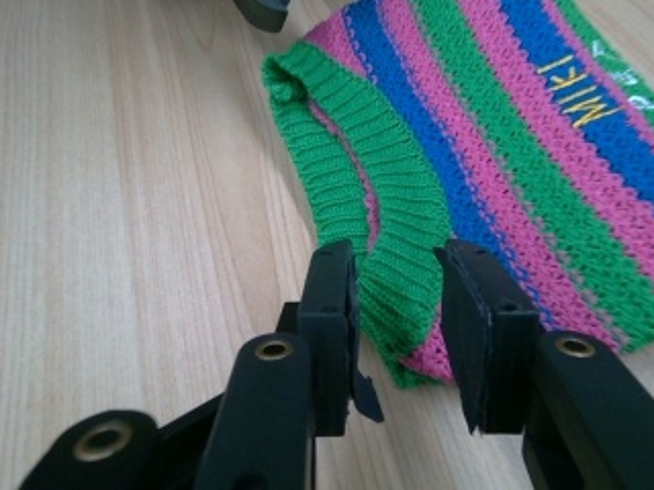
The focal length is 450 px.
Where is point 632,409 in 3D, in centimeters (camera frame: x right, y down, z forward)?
(3.9, 2.1, 5.3)

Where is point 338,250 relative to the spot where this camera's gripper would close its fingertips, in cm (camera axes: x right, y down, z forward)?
(-1.6, -0.5, -1.8)

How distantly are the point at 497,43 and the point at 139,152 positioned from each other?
0.472ft

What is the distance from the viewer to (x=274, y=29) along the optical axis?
0.165m

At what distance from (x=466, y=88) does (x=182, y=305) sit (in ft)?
0.407

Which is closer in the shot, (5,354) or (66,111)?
(5,354)

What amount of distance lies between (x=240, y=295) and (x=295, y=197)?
0.041 meters

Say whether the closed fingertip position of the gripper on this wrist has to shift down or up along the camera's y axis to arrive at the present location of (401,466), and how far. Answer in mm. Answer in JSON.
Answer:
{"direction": "down", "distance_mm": 55}

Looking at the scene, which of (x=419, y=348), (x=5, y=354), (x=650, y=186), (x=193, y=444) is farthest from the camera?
(x=5, y=354)

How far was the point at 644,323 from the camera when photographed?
0.112 meters

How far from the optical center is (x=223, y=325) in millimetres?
143

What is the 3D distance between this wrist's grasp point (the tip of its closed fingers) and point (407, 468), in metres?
0.056

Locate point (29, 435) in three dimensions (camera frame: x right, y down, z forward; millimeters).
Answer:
(-84, 54, 132)

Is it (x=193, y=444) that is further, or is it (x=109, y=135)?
(x=109, y=135)

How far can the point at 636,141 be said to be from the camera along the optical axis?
13.2cm

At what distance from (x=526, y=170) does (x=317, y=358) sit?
0.102 m

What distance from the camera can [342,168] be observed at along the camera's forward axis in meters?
0.157

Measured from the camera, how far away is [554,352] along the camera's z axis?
64 millimetres

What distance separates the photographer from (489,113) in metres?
0.149

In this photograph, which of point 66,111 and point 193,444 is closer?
point 193,444

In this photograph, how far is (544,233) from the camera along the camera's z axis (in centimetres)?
12.9

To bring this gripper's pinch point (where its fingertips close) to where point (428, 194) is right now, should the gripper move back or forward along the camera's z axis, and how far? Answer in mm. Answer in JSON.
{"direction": "forward", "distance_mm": 21}

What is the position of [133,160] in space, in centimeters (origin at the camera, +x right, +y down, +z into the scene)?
(-7.4, -3.3, 17.8)

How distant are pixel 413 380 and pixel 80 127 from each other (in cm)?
16.5

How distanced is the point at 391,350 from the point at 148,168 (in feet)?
0.395

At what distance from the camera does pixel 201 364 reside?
13.8 cm

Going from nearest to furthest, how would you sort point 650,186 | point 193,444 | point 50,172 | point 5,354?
point 193,444
point 650,186
point 5,354
point 50,172
